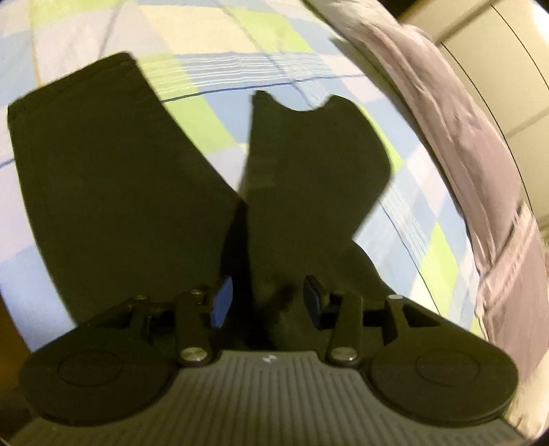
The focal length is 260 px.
Q1. Depth of point <415, 47> minus depth of point <419, 265>? [mm] Roughly is fine.
A1. 72mm

Q2. At what distance from the camera does point <304, 96> appear? [mm] Roughly is fine.
A2. 355mm

Q3. I'd like the distance from the camera to point <381, 45>. [mm] Roughly is fine.
A3. 461mm

Q4. What's the depth of point <132, 83> in this frame? [mm] Roughly is fine.
A4. 203mm

Q5. Depth estimate for point <118, 177>, please. [mm] Roughly is fine.
A5. 174mm

Q6. How far do you reckon point <381, 45> is from point <419, 265>? [mm] Roughly is fine.
A6. 500mm

